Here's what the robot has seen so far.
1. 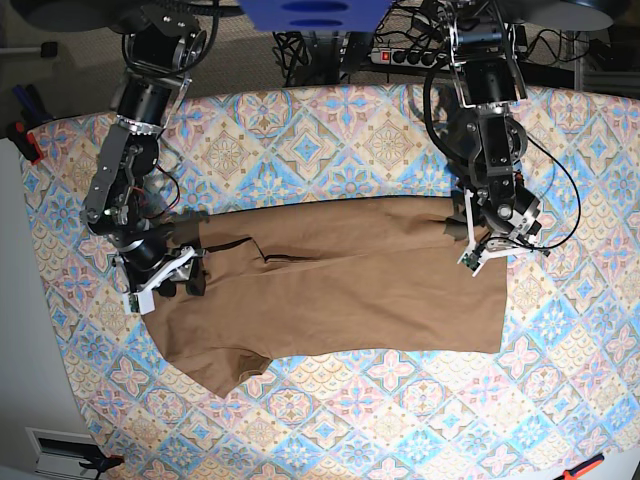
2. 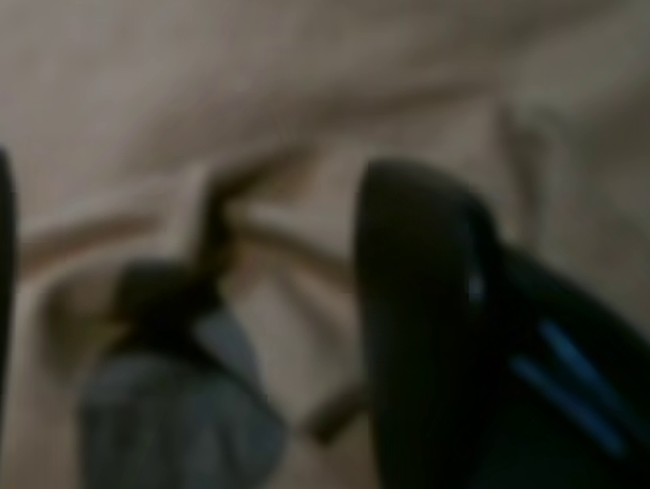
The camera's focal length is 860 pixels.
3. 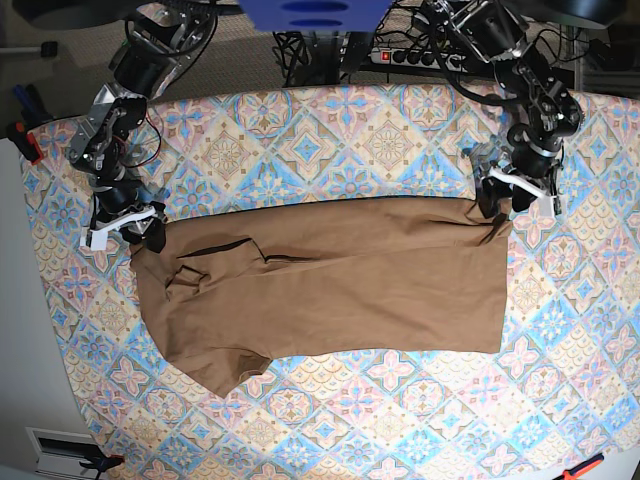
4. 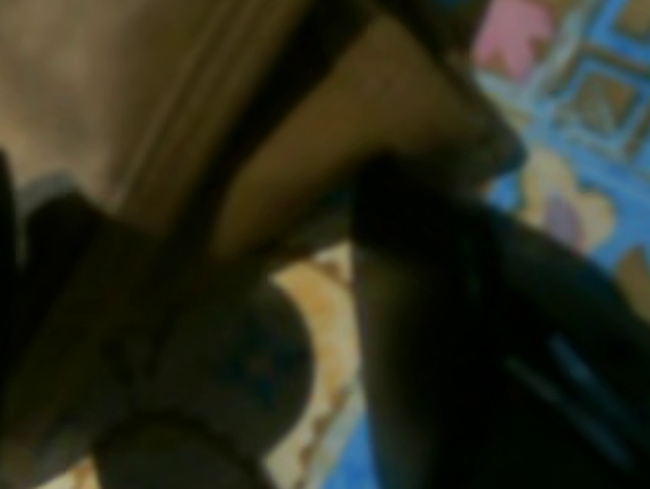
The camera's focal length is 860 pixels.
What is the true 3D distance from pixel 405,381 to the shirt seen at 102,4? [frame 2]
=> About 5.4 inches.
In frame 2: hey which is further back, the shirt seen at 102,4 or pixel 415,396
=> The shirt seen at 102,4.
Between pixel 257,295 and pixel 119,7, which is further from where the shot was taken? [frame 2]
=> Pixel 119,7.
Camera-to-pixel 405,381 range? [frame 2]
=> About 3.9 inches.
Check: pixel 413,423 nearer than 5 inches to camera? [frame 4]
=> Yes.
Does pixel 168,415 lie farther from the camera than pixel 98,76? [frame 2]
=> No.
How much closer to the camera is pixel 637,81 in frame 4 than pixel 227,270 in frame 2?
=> 2.1 inches.
